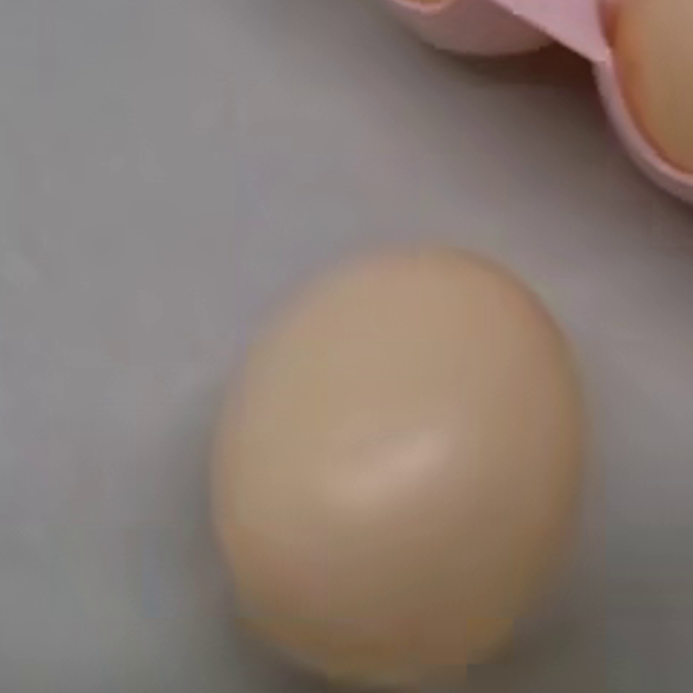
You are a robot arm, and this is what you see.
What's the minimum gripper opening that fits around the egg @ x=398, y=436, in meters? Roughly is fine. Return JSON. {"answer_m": 0.03}
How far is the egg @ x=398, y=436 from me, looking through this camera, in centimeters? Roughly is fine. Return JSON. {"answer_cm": 10}
